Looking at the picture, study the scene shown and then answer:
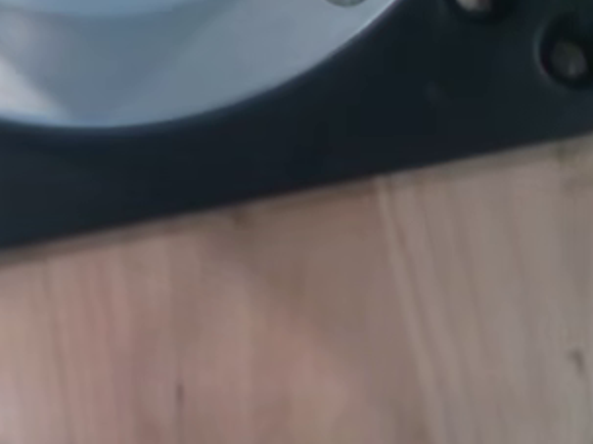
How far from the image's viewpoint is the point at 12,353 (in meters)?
0.170

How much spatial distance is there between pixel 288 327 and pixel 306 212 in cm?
1.7

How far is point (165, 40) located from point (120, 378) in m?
0.054

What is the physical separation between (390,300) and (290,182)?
2.3 cm

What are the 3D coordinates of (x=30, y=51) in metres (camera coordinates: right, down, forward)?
(-0.033, -0.021, 0.149)

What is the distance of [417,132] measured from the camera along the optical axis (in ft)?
0.573

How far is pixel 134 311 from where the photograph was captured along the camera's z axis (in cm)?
17.2

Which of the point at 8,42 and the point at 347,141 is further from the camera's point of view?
the point at 347,141

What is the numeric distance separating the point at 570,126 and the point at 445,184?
2.0 centimetres

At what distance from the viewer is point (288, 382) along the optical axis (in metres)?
0.174

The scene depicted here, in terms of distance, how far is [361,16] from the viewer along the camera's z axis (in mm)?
160

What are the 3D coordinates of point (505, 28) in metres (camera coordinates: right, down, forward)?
(0.030, -0.028, 0.177)

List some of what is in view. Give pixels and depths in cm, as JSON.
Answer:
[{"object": "black base plate", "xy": [120, 178], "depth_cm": 15.8}]

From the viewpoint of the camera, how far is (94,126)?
0.155 meters

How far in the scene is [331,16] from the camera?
158 millimetres

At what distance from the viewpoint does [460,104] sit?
17.6cm
